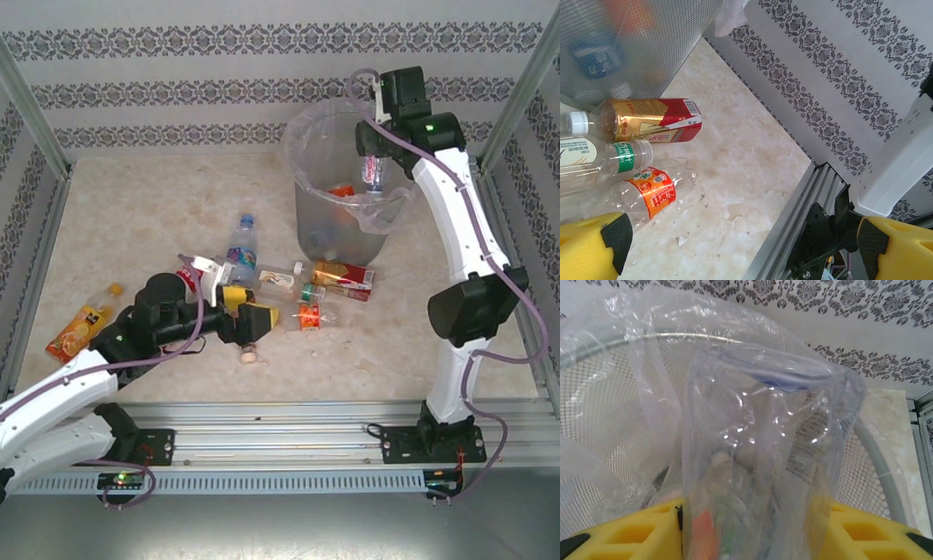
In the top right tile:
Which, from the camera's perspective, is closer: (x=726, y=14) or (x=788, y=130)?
(x=726, y=14)

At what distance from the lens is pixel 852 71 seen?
612mm

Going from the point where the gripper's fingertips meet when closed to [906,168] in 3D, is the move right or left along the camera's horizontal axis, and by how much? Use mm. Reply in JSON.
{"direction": "right", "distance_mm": 223}

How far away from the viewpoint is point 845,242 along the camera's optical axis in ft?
1.285

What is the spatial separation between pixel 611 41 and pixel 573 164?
14.0 cm

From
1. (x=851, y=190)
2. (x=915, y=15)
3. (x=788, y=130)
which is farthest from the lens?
(x=788, y=130)

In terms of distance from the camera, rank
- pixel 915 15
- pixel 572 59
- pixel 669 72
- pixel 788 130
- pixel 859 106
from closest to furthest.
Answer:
pixel 572 59, pixel 669 72, pixel 915 15, pixel 859 106, pixel 788 130

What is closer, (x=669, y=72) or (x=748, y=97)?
(x=669, y=72)

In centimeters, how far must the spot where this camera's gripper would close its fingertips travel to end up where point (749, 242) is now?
31.4

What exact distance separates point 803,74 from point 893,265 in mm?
664

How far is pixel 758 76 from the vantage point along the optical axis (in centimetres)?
74.9

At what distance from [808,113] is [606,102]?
56.0 centimetres

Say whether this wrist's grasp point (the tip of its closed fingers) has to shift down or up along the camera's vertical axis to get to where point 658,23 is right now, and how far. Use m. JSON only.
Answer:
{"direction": "up", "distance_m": 0.167}

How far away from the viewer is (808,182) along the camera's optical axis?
600mm

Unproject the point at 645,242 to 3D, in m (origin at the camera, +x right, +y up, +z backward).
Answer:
(-0.121, -0.125, -0.284)

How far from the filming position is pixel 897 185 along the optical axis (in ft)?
1.064

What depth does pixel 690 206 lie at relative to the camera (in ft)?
1.153

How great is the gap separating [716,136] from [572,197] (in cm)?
27.3

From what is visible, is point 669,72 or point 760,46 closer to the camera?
point 669,72

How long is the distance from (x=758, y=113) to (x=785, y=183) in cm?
21.8

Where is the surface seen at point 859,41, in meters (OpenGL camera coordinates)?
(0.300, 0.258, -0.581)

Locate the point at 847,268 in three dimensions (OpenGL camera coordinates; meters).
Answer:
(0.220, -0.265, -0.475)

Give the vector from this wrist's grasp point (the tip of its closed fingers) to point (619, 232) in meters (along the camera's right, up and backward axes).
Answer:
(-0.048, 0.000, 0.007)

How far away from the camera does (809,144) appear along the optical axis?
74.1cm

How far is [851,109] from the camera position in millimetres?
645

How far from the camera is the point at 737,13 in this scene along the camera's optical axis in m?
0.266

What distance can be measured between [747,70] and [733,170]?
1.400ft
